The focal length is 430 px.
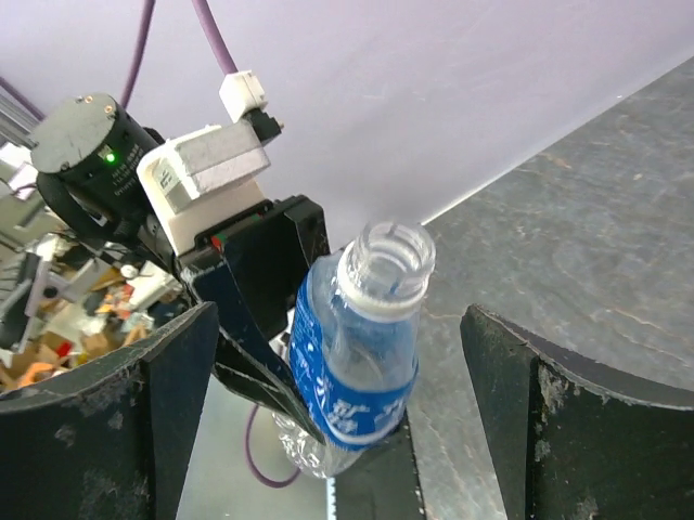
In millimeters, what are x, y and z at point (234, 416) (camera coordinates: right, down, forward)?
(-194, 273, 744)

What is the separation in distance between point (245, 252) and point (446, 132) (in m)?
0.566

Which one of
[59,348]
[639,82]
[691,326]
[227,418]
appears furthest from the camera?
[59,348]

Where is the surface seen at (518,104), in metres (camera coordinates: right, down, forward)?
(0.280, -0.253, 0.680)

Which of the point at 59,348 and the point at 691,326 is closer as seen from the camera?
the point at 691,326

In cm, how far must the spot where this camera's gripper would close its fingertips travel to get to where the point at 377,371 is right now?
3.2

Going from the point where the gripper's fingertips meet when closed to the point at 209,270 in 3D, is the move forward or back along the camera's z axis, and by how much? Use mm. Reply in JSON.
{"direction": "forward", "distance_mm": 55}

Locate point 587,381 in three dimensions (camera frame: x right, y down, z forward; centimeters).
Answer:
(4.6, 2.3, 8.0)

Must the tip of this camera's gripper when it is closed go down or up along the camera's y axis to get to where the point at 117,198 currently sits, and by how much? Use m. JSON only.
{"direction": "up", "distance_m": 0.054}

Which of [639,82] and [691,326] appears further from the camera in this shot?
[639,82]

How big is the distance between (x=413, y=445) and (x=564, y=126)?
1.769 ft

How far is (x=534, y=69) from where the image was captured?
0.646 meters

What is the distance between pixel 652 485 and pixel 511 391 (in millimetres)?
45

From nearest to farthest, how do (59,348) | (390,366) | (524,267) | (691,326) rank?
(390,366) < (691,326) < (524,267) < (59,348)

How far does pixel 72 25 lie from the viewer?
57.2 cm

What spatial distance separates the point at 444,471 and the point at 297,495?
8.49 inches

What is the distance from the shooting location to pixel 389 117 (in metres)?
0.683

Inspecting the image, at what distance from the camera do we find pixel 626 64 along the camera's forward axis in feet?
2.123

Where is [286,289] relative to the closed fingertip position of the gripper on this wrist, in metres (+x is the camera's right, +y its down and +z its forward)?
(-0.034, 0.000, 0.117)

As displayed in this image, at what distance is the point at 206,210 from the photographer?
0.216 meters

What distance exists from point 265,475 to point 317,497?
11.3 cm

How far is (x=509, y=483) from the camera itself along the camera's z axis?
109mm

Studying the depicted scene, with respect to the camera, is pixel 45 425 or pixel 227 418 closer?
pixel 45 425

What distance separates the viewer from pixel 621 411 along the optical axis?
6.5 cm

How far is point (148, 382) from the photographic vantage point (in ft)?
0.313

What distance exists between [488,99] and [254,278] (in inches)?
22.79

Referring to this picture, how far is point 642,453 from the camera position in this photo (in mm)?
61
